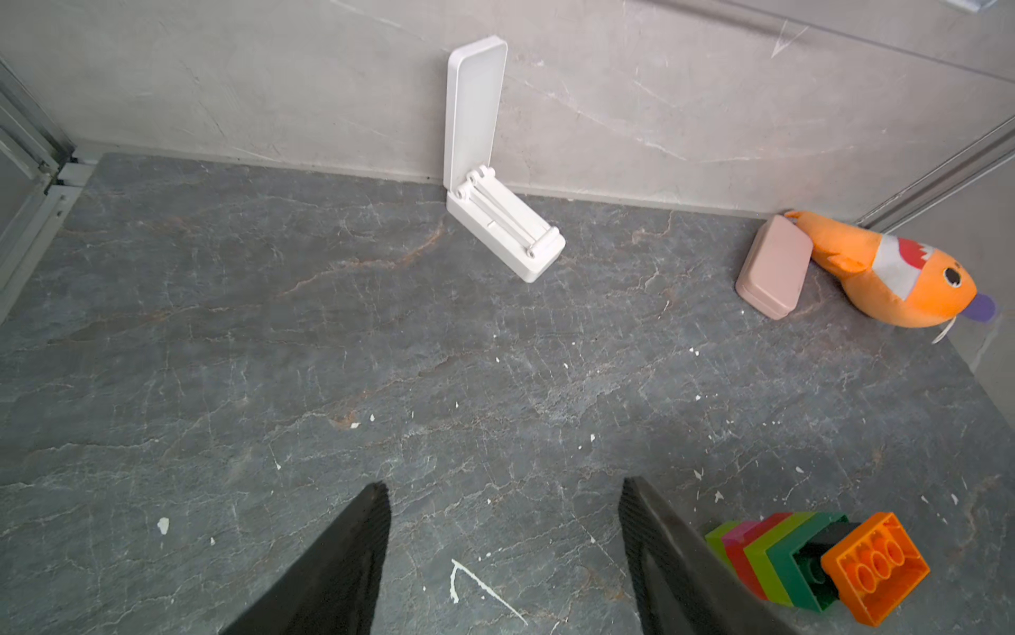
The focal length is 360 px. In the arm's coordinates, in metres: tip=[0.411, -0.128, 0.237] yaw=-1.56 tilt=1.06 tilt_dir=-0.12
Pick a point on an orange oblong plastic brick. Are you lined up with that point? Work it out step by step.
Orange oblong plastic brick: pixel (875, 567)
Spot straight below the gripper: (441, 532)
Error right in the picture ~ 0.247 m
Error up in the picture ~ -0.019 m
Picture right, in the arm's axes = (cos(yaw), sin(yaw)) = (cos(-1.56), sin(-1.56)) = (0.011, -1.000)
Picture up, in the arm's axes = (-sin(yaw), cos(yaw)) = (1.000, 0.011)
Move = error right * picture right + error up * picture up = 0.247 * (0.011, -1.000) + (-0.019) * (1.000, 0.011) = (-0.016, -0.247) m
New position = tip + move = (0.411, -0.128) + (-0.016, -0.247) = (0.395, -0.375) m
Length of the move = sqrt((-0.016)**2 + (-0.247)**2) = 0.248 m
Lined up (within 0.02 m)? 0.248 >= 0.02, so no
